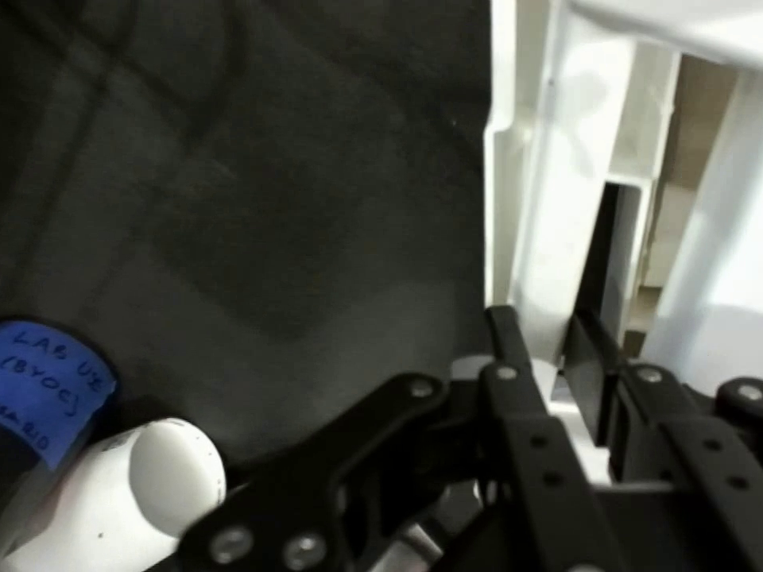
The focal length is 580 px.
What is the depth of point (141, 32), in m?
0.181
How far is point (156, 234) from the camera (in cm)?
22.4
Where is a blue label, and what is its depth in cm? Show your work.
Location: (36, 382)
Edges: (2, 425), (56, 329)
Size in the image = √((56 - 2)² + (425 - 329)²) = 110 px
Real size ≈ 4.6 cm
Distance = focal length · real size / size in the image = 580 · 4.6 / 110 = 24.3 cm
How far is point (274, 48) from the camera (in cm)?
18.0
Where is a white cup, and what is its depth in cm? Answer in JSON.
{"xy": [170, 477], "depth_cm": 25.5}
